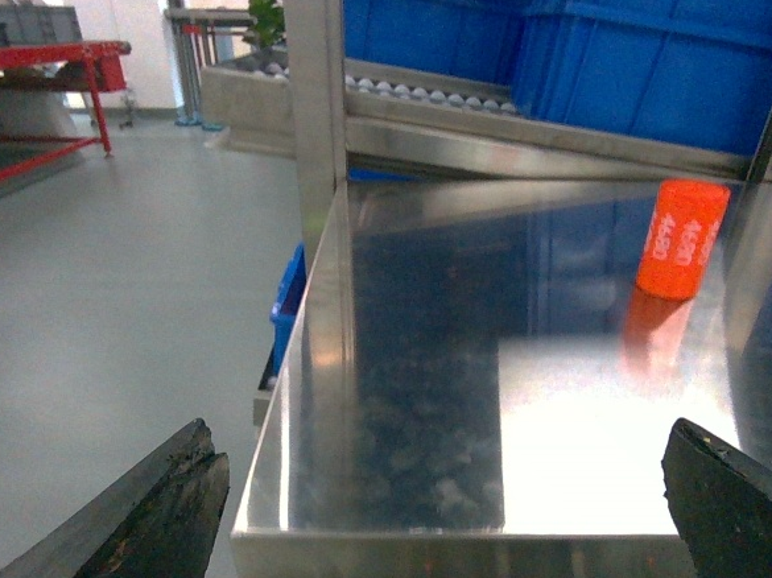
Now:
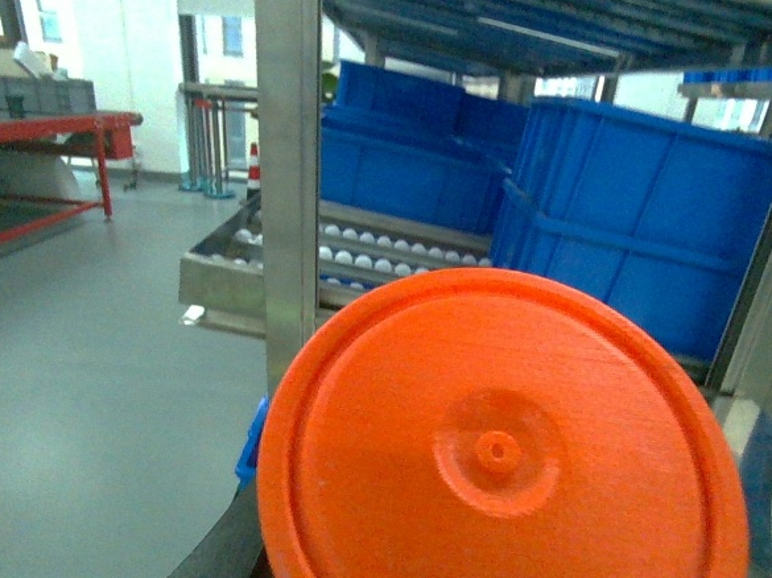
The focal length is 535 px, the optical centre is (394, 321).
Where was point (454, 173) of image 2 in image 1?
[469, 16]
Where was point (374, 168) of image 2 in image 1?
[385, 16]
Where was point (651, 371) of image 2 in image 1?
moved
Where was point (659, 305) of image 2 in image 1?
[698, 98]
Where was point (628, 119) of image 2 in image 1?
out of view
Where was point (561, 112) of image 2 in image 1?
out of view
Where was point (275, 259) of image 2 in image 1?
[300, 52]
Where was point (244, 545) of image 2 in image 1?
on the gripper
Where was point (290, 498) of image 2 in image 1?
moved
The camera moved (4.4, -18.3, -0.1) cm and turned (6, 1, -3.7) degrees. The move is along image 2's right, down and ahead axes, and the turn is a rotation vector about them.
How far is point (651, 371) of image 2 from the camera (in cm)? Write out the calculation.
Same point in image 1: it moved, so can't triangulate
Estimated depth ≈ 6.7 cm
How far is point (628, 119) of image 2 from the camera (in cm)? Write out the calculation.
Same point in image 1: out of view, so can't triangulate
Estimated depth ≈ 67.4 cm
